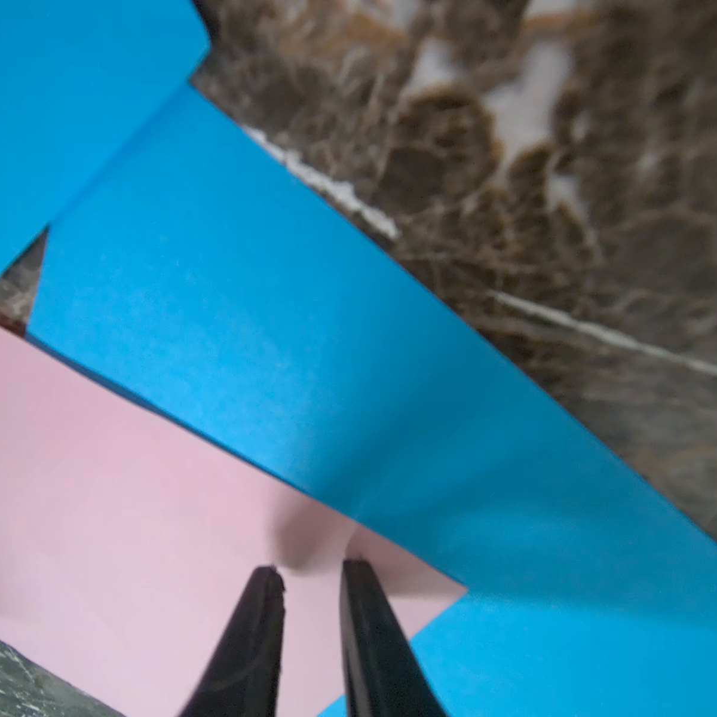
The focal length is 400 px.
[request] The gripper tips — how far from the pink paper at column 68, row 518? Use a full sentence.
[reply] The Euclidean distance from the gripper fingertips to the pink paper at column 68, row 518 is 0.070 meters.
